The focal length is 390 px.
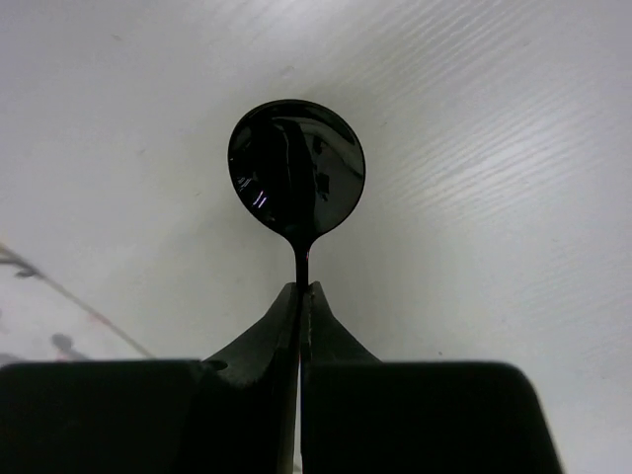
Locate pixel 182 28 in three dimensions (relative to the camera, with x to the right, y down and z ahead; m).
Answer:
(-0.048, -0.074, 0.136)

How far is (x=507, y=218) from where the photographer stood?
17.1cm

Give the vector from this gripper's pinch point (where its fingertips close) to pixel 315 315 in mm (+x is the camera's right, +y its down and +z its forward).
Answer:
(5, 2, -42)

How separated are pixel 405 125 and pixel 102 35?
0.116 meters

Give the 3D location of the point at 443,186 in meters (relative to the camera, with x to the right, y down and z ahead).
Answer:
(0.053, -0.023, 0.164)

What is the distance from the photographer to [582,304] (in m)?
0.195

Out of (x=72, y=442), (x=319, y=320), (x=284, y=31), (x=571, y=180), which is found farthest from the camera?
(x=571, y=180)

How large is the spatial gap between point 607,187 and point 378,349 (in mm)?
132

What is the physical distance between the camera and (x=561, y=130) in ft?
0.493

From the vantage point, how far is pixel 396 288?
193 mm

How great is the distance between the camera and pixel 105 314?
20.7 cm

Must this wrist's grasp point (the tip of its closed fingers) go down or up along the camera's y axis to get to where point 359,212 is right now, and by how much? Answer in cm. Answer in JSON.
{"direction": "up", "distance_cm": 3.1}

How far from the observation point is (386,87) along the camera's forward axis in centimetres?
14.4

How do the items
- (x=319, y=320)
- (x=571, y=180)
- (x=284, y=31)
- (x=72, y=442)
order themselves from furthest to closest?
(x=571, y=180)
(x=284, y=31)
(x=319, y=320)
(x=72, y=442)

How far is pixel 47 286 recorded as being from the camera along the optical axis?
199 mm

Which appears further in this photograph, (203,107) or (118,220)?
(118,220)

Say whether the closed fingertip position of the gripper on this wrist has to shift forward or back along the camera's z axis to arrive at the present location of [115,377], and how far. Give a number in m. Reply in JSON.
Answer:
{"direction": "back", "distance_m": 0.116}

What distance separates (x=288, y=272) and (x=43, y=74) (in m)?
0.126

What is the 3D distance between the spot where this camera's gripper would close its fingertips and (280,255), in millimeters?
39

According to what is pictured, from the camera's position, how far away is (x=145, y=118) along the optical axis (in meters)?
0.153

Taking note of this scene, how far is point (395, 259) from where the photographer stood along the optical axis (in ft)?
0.602

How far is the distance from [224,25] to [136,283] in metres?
0.129

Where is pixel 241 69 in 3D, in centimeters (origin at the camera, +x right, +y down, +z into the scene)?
(-2.8, -6.2, 14.2)

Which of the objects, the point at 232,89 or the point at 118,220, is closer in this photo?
the point at 232,89

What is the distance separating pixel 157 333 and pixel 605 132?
0.754ft

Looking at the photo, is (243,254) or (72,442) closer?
(72,442)

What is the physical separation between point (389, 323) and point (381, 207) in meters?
0.068
